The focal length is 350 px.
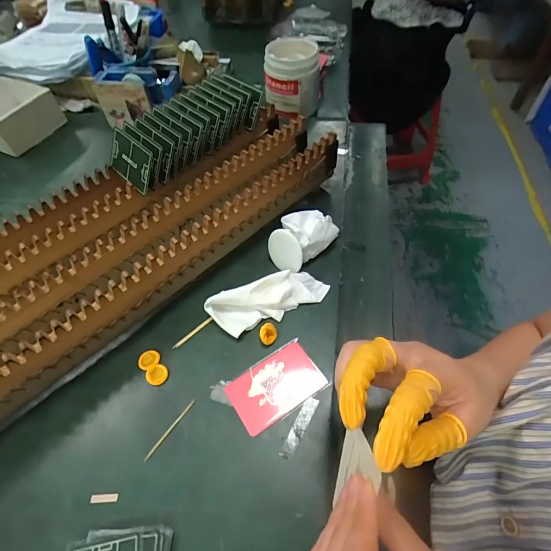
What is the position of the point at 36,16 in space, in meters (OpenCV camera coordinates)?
(-0.539, -0.584, 0.780)

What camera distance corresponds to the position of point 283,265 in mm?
404

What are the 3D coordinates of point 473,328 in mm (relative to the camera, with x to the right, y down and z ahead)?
(671, 179, 1173)

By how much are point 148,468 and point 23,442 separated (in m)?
0.124

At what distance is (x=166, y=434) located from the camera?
1.023ft

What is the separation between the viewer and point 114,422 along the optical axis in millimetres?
324

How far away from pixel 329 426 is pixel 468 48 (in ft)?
7.843

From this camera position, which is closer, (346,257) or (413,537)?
(413,537)

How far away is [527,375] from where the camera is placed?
10.06 inches

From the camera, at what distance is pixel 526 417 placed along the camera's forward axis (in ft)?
0.786

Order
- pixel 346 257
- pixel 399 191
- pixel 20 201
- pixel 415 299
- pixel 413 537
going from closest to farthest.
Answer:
pixel 413 537 → pixel 346 257 → pixel 20 201 → pixel 415 299 → pixel 399 191

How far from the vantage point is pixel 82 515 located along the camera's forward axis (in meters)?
0.283

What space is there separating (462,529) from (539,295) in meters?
1.278

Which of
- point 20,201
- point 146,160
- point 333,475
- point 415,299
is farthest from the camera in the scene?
point 415,299

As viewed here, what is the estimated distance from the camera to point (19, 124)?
552 mm

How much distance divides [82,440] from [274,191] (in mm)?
320

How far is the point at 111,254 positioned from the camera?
14.18 inches

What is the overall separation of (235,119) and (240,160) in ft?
0.217

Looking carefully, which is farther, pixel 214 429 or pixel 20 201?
pixel 20 201

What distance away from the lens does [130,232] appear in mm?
369

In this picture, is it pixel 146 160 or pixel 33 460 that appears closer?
pixel 33 460

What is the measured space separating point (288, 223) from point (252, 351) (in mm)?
151

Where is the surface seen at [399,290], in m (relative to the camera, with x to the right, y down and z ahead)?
(0.452, 0.054, 1.261)
